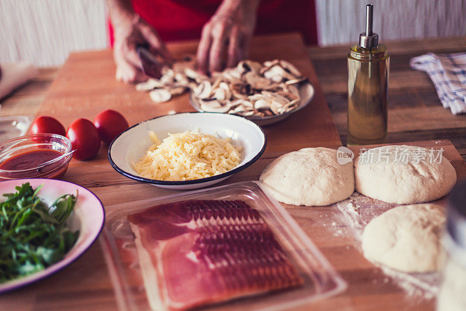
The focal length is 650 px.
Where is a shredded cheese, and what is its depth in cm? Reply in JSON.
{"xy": [187, 157], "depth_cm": 85.1}
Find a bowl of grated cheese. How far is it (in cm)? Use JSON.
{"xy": [187, 149], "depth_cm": 86.3}
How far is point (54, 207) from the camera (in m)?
0.798
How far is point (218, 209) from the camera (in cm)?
79.6
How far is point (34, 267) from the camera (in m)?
0.711
